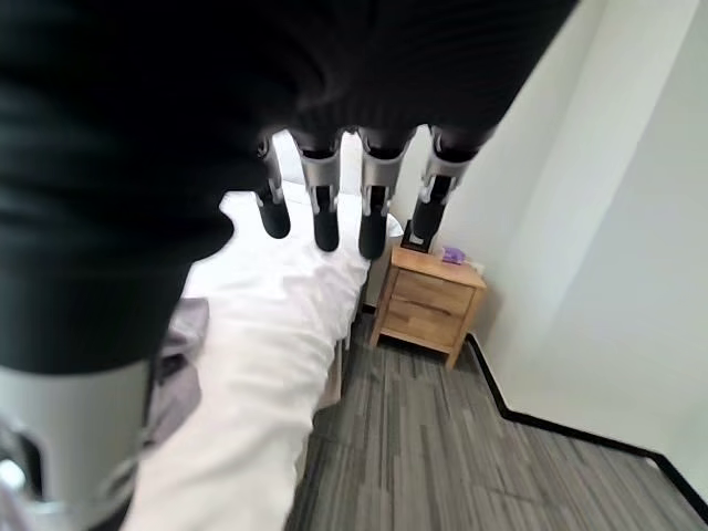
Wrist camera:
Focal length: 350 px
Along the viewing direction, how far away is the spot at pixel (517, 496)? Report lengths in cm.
It's 107.9 centimetres away.
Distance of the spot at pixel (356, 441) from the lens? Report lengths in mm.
It's roughly 1140 millimetres from the lens.
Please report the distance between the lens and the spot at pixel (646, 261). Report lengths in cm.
121.7 centimetres or so.
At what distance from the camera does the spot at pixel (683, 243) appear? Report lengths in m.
Close to 1.163 metres.
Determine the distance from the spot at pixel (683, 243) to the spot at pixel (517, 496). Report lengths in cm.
Roughly 99.7 centimetres.
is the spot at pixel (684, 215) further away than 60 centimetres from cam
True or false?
True.
